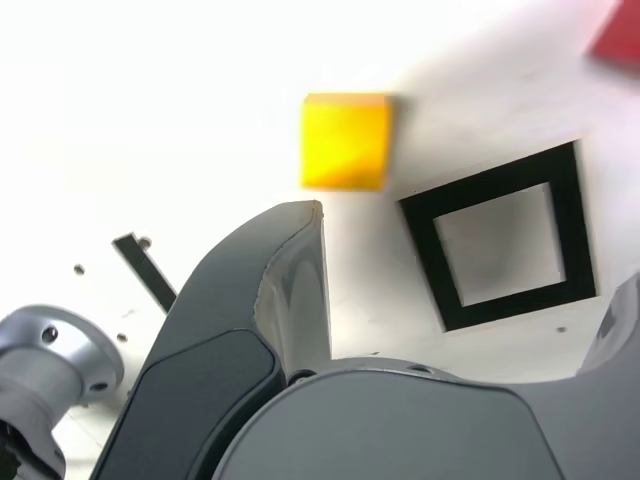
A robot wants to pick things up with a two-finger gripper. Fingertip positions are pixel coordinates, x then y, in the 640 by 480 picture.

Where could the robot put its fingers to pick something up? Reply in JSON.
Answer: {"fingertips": [[290, 131], [407, 135]]}

